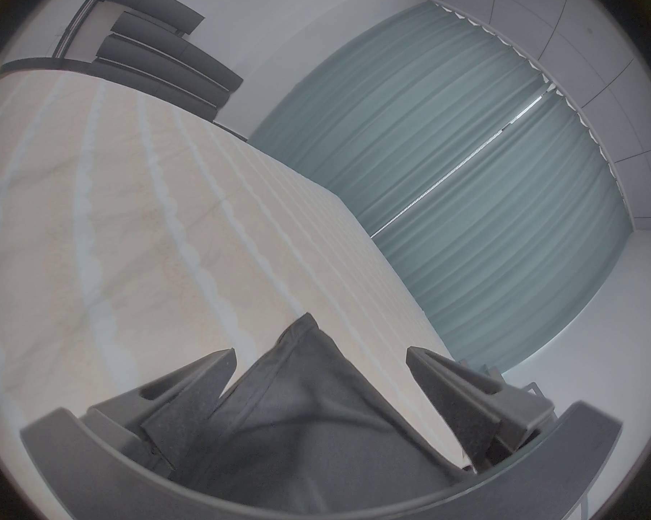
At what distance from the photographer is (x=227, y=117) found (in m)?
1.542

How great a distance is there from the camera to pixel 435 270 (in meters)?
1.272

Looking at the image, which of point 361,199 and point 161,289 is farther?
point 361,199

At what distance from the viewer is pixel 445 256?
1238mm

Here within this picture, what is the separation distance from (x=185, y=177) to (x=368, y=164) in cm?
143.7

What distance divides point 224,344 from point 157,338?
4.5cm

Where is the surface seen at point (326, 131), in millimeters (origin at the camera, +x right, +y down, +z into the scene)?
(13, -1126, 1450)

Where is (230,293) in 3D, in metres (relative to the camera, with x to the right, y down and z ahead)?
(-0.078, 0.028, 0.144)

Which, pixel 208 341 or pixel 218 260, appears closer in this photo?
pixel 208 341

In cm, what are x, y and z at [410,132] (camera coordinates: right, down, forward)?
(65.4, -98.0, 120.2)

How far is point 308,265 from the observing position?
0.922 feet

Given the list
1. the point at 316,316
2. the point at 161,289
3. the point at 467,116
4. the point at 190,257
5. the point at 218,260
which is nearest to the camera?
the point at 161,289

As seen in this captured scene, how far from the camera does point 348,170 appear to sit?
1.417 meters

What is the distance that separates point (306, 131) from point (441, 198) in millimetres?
1296

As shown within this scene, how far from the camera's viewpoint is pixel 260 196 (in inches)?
12.01

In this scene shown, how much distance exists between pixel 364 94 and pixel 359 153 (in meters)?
0.574

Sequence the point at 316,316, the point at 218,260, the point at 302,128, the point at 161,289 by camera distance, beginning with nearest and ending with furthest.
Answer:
the point at 161,289 → the point at 218,260 → the point at 316,316 → the point at 302,128

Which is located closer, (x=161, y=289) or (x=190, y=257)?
(x=161, y=289)

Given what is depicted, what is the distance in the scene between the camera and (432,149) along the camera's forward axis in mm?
1163

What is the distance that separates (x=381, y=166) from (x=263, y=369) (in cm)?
152.2

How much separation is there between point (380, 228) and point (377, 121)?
884 mm

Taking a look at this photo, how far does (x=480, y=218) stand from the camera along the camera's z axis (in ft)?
3.630

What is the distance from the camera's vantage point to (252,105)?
151.8 cm
